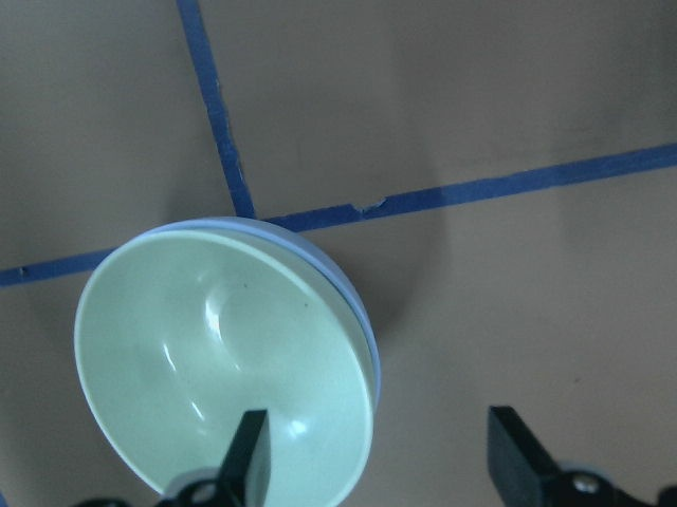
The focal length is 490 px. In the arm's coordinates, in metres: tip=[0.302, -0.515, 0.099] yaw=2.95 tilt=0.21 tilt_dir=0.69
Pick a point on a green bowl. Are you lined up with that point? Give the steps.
Green bowl: pixel (205, 326)
Where the gripper would land: (389, 311)
Offset right in the image ≈ -0.099 m
Offset up in the image ≈ -0.010 m
Image right, in the arm's axes = (cos(yaw), sin(yaw)) = (cos(2.95), sin(2.95)) = (-0.982, 0.190)
Image up, in the arm's axes = (-sin(yaw), cos(yaw)) = (-0.190, -0.982)
Move = offset right × image right + offset up × image up = -0.099 × (-0.982, 0.190) + (-0.010) × (-0.190, -0.982) = (0.099, -0.009) m
Goal = tip + move = (0.302, -0.515) + (0.099, -0.009) = (0.401, -0.524) m
Distance to move = √(0.099² + (-0.009)²) = 0.099 m
Lined up (within 0.02 m)? 0.099 ≥ 0.02, so no
